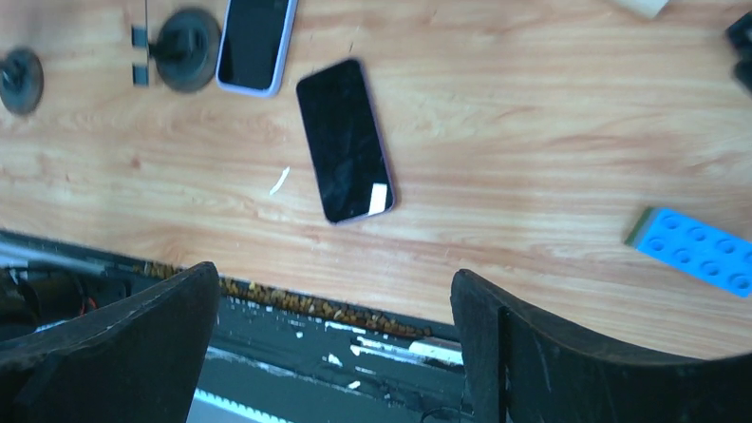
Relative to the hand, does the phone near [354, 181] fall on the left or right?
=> right
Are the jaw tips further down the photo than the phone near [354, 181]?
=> yes
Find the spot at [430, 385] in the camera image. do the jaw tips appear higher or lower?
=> higher
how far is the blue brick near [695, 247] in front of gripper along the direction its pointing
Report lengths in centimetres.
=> 7.0
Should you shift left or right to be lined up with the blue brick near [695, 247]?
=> right
